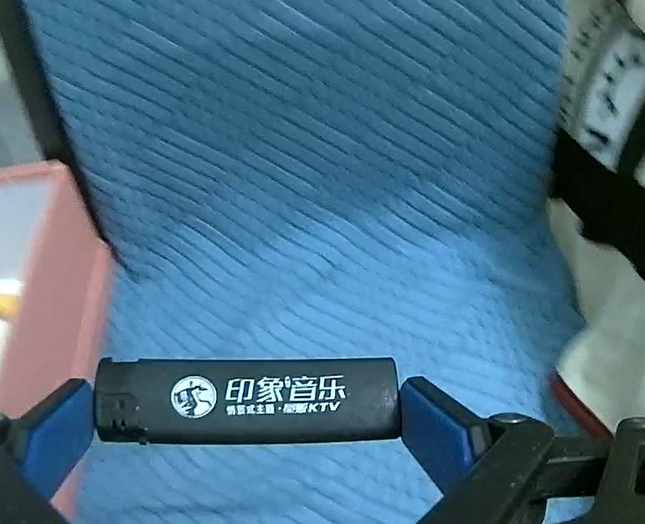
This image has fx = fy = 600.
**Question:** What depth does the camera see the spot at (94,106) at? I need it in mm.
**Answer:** 378

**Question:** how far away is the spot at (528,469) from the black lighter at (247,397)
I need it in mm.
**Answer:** 74

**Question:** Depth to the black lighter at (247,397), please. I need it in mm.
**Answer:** 137

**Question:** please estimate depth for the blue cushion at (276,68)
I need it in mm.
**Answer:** 380

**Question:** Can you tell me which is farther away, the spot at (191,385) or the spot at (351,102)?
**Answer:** spot at (351,102)

